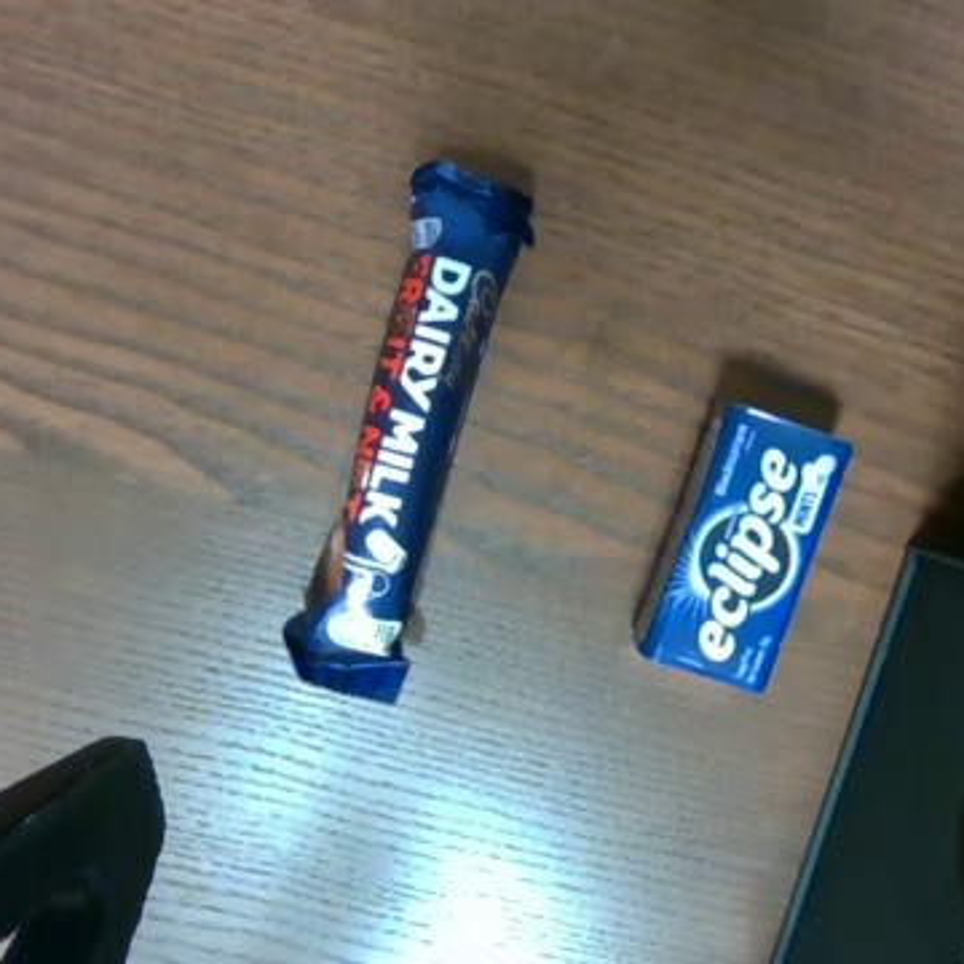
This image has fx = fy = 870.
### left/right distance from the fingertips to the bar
Left by 4.0 centimetres

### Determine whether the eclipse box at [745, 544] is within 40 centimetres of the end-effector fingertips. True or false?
True

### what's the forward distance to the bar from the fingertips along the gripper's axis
14.2 centimetres

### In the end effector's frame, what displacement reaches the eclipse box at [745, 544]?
Right by 5.5 centimetres, down by 5.1 centimetres, forward by 14.1 centimetres

